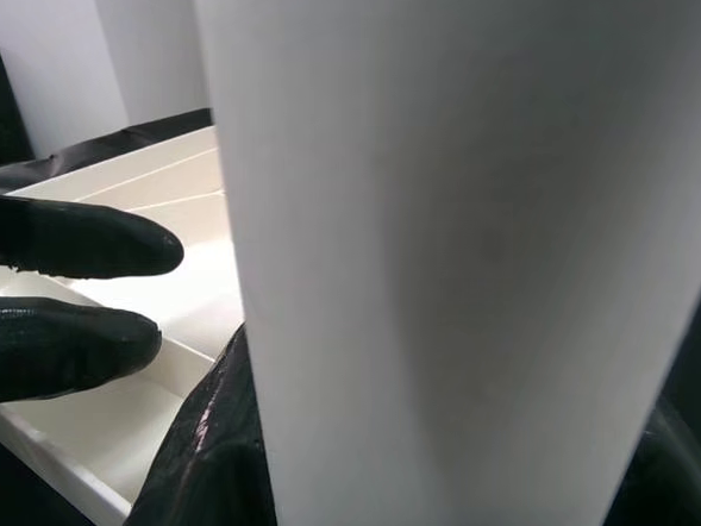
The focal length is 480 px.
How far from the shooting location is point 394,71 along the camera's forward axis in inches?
1.66

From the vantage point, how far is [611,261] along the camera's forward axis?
0.159ft

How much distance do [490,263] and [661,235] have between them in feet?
0.058

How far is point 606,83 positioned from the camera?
41 millimetres

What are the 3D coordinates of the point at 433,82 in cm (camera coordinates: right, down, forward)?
(0.7, -1.6, 4.2)

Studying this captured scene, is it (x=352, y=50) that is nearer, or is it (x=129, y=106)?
(x=352, y=50)

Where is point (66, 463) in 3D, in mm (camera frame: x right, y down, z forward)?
(-84, 59, 146)

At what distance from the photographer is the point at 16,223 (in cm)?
16.0

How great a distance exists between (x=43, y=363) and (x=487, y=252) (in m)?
0.114

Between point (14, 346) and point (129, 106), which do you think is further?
point (129, 106)

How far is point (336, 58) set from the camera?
0.141 feet

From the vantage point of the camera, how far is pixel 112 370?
0.131m

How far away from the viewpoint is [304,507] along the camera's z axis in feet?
0.202

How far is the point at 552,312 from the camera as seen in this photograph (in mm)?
50

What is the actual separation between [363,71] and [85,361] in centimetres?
11.3

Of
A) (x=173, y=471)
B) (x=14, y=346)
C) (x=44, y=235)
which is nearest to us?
(x=173, y=471)

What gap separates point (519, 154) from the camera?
43 mm

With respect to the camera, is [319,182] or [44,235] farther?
[44,235]

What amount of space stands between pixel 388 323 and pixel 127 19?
37.48 inches

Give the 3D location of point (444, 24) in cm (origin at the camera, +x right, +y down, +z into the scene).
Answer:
(0.8, -2.0, 4.0)

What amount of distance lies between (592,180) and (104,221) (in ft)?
0.536

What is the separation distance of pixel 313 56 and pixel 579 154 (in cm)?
2.6

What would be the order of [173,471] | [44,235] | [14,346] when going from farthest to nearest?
1. [44,235]
2. [14,346]
3. [173,471]
